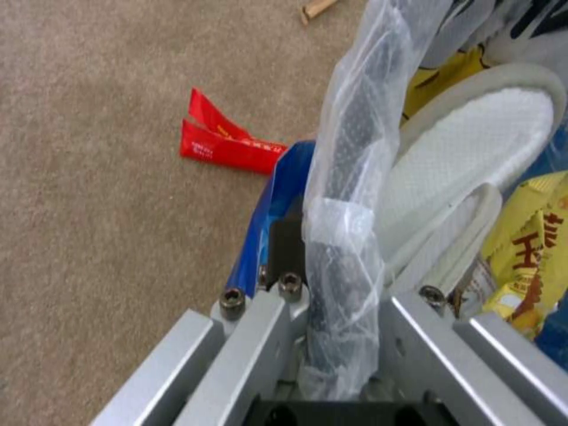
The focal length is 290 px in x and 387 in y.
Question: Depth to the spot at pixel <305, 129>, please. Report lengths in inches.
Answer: 18.2 inches

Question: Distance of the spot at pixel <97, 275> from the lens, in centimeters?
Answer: 34.9 centimeters

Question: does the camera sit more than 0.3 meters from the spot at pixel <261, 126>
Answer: yes

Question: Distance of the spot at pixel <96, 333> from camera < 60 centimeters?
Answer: yes

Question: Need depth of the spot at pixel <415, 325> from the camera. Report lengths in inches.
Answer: 3.1 inches

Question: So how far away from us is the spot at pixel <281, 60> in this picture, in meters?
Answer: 0.489 meters

